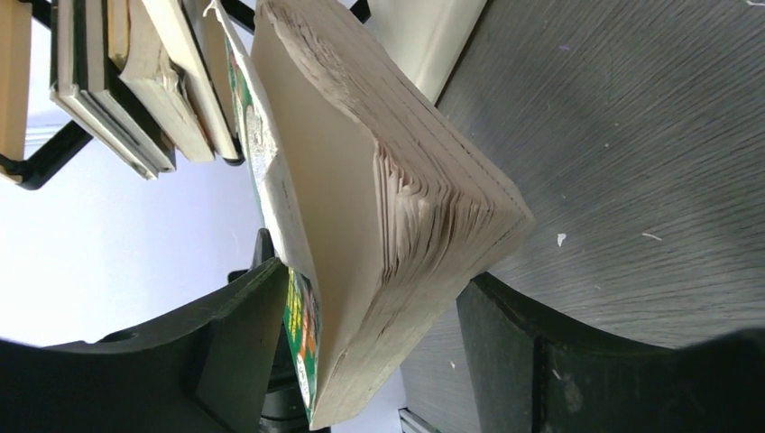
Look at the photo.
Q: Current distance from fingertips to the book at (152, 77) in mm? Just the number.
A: 234
